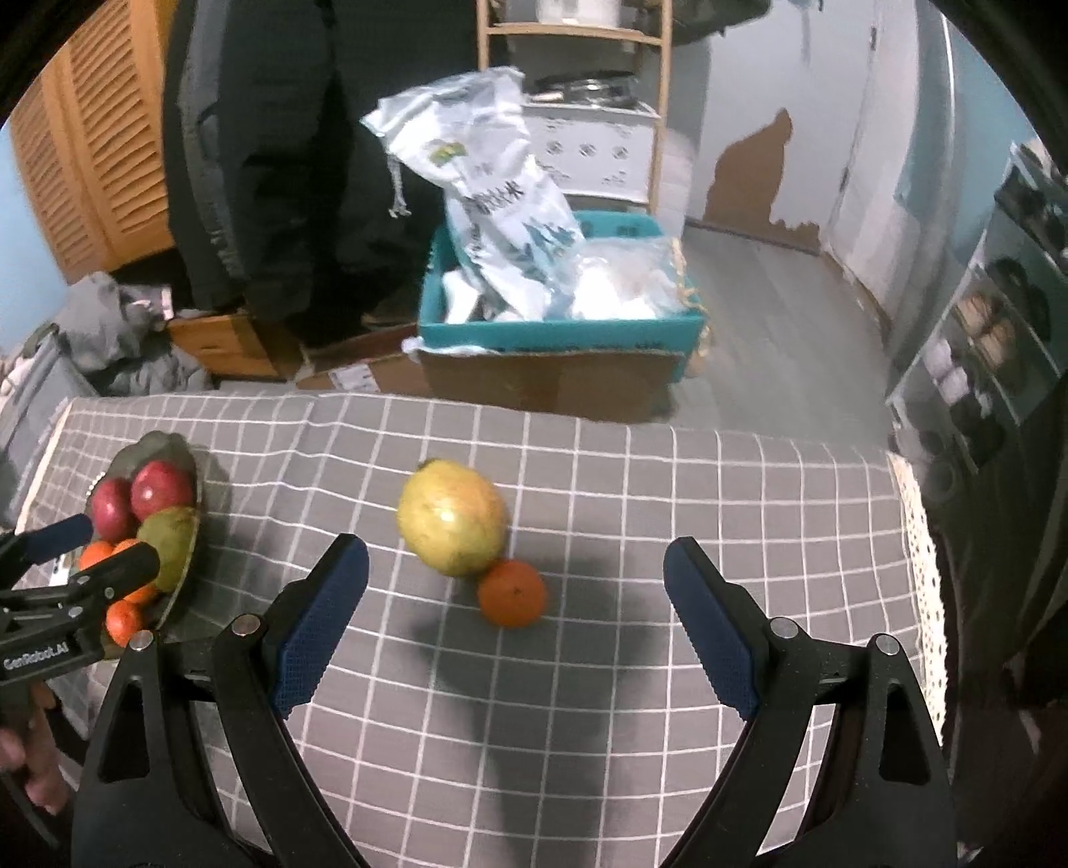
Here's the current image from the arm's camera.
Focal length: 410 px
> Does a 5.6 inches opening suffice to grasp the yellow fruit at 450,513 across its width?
yep
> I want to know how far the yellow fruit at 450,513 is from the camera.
9.6 inches
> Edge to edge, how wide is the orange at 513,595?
1.7 inches
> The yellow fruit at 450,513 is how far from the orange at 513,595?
2.5 inches
